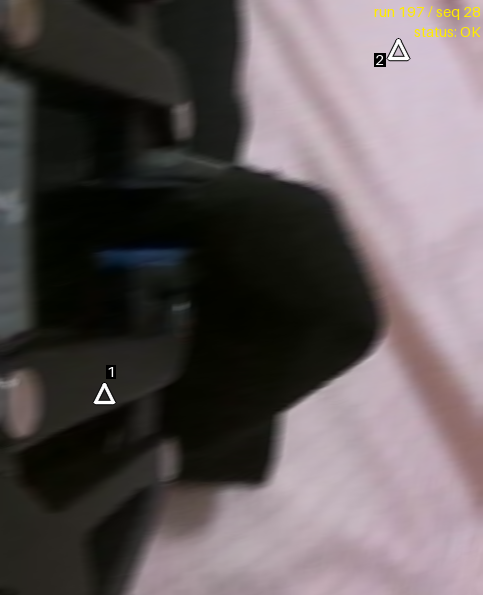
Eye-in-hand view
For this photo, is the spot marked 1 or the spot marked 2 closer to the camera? The spot marked 1, by the look of it.
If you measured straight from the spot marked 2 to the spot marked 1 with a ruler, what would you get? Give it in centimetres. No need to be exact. It comes to 65cm.
